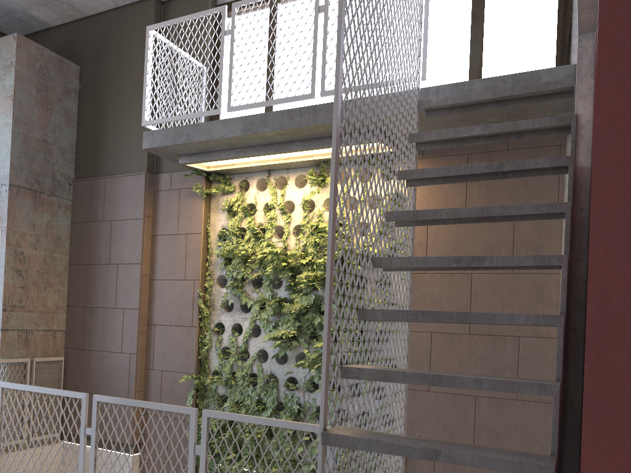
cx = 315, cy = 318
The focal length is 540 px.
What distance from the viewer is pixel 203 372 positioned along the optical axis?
5863 mm

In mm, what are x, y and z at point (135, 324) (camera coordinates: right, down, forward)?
(-2001, 71, 5999)

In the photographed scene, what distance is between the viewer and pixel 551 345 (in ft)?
13.7

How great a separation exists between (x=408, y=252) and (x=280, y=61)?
311cm

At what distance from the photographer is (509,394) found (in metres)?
4.30

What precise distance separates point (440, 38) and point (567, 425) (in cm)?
361

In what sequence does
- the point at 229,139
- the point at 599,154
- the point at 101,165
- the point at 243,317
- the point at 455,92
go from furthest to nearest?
the point at 101,165, the point at 243,317, the point at 229,139, the point at 455,92, the point at 599,154

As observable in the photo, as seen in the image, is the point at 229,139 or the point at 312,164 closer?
the point at 229,139

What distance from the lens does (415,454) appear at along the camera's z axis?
2.29 m

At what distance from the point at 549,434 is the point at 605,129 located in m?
3.32

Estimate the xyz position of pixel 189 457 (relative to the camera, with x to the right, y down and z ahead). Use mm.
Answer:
(-734, 816, 3148)

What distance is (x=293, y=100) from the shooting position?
14.2ft

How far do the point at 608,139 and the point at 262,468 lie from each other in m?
4.71

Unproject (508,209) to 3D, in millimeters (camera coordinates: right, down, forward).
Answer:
(1021, -574, 2864)

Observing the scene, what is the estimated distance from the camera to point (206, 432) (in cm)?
310

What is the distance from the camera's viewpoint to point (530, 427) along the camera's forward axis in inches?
166

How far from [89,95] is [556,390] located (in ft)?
20.9

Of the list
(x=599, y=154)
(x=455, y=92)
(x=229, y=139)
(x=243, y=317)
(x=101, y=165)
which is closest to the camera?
(x=599, y=154)

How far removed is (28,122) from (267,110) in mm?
2707

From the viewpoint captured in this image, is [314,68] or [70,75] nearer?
[314,68]

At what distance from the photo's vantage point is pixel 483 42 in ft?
15.3

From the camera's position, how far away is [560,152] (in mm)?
4205

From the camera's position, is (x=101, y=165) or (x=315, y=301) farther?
(x=101, y=165)
